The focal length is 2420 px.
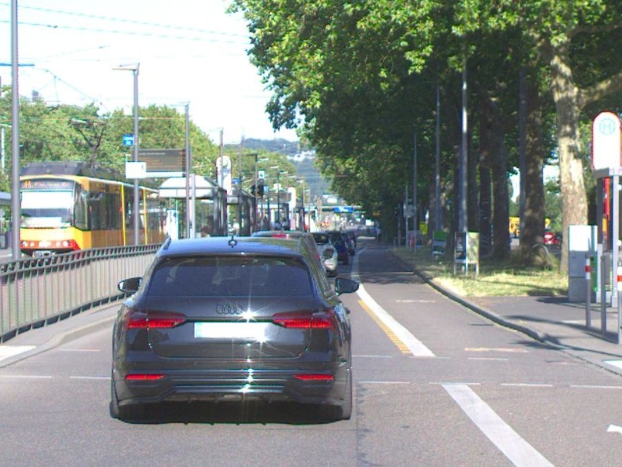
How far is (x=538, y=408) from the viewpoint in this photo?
20645mm

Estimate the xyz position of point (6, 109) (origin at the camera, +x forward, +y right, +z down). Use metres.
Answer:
(26.21, -3.30, -1.33)

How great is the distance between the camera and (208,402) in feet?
57.9

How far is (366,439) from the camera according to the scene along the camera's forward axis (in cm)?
1782

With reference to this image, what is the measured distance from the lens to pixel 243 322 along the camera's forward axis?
57.5 feet

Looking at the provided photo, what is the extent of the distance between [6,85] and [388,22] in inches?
1119

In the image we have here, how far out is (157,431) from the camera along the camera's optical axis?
18166mm

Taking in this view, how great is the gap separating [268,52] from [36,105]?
33084mm

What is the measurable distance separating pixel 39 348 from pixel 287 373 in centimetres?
1087

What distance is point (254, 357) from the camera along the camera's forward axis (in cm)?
1765

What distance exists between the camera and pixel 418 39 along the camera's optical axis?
66.4 meters

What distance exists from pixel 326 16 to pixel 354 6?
2166mm

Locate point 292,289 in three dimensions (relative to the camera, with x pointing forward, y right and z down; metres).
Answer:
(17.73, -0.13, 0.41)

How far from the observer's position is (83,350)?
28.7 metres

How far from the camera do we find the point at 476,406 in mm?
20824

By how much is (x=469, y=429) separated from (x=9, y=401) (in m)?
4.27

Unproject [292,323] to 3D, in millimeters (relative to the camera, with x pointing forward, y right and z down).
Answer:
(17676, -136, 646)
